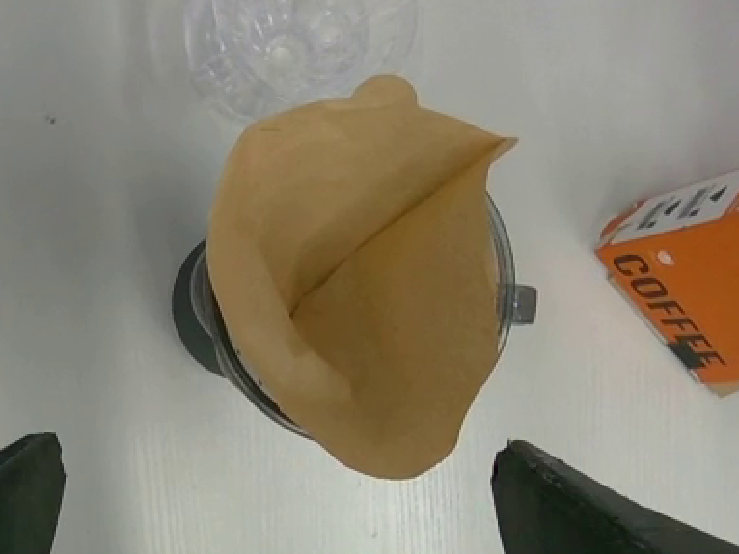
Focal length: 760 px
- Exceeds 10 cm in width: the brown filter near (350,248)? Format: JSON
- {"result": false}
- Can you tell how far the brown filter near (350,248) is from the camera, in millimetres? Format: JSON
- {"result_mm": 278}
